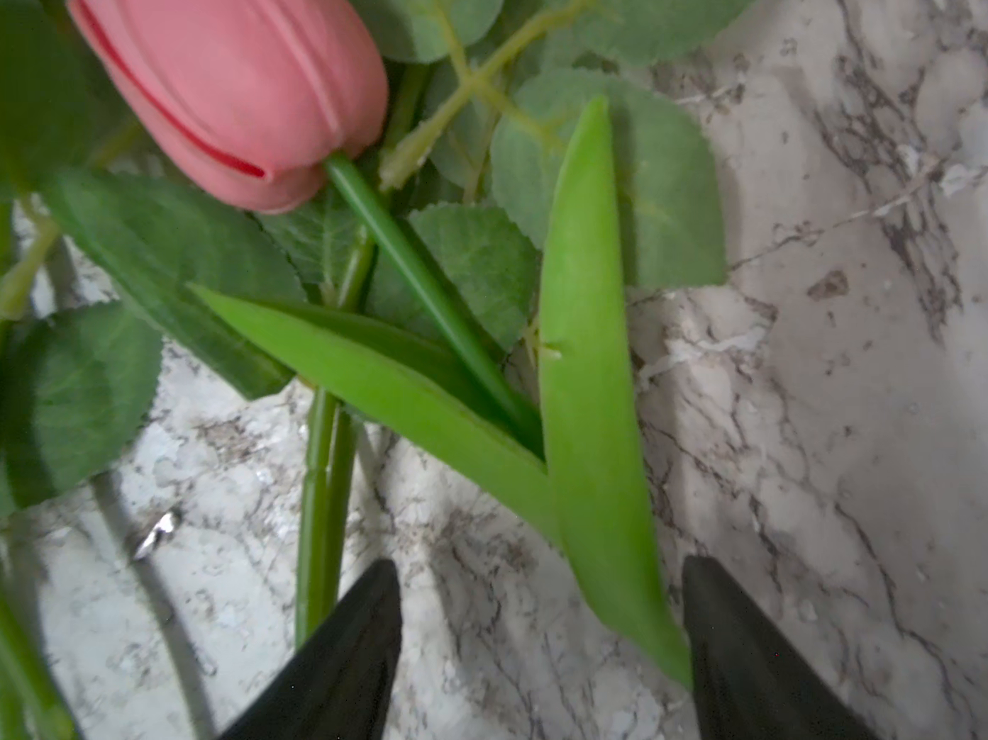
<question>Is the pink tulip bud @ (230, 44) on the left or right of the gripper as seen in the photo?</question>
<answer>left</answer>
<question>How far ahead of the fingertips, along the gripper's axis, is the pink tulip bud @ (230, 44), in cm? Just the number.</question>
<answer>1.5</answer>
